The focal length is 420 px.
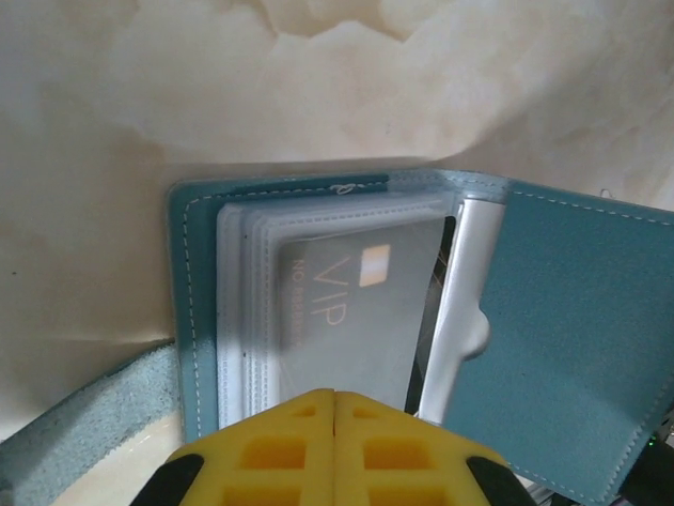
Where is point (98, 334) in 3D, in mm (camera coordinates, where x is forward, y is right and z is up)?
(93, -54, -18)

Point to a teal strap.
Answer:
[92,410]

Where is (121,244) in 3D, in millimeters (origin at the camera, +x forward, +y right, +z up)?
(88, -46, 2)

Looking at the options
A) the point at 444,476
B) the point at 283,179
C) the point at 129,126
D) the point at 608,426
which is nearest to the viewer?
the point at 444,476

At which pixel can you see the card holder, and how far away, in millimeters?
(574, 352), 128 millimeters

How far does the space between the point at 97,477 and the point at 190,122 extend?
94 millimetres

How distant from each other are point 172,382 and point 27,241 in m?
0.048

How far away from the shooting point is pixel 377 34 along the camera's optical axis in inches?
3.95

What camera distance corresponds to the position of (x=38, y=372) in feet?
0.293

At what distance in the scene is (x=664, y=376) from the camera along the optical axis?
11.9cm

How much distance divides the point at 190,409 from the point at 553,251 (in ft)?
0.359

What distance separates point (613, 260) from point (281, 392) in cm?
9.8

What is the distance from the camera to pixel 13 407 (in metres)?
0.089

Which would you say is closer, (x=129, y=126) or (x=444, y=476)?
(x=444, y=476)

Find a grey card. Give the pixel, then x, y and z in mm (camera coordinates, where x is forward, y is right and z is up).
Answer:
(349,307), at (113, 3, -15)

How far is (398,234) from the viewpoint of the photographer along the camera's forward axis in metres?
0.112

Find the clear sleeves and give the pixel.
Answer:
(234, 319)

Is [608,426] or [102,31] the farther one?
[608,426]

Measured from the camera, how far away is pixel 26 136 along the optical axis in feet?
0.239

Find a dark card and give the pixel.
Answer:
[428, 319]

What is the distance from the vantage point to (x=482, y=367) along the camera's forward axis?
143mm

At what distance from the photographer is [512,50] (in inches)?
4.90
